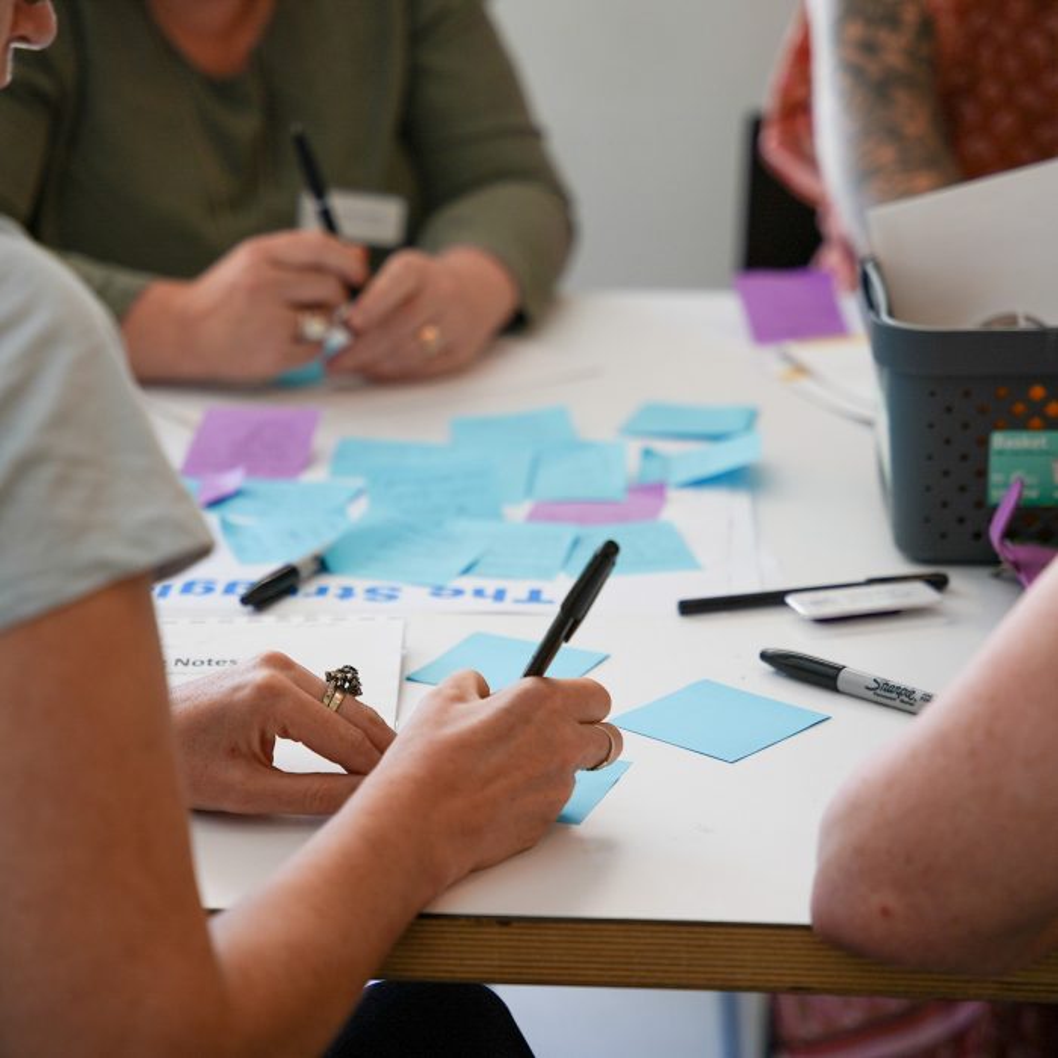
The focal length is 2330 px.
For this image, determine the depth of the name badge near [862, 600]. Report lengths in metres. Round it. 1.23
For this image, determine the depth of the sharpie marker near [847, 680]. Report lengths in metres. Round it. 1.14
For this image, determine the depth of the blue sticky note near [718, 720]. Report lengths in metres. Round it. 1.12
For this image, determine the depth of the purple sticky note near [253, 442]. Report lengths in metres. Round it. 1.54
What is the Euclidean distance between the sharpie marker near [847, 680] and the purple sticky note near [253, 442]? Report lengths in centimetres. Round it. 54
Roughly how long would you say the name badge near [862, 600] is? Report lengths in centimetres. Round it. 8
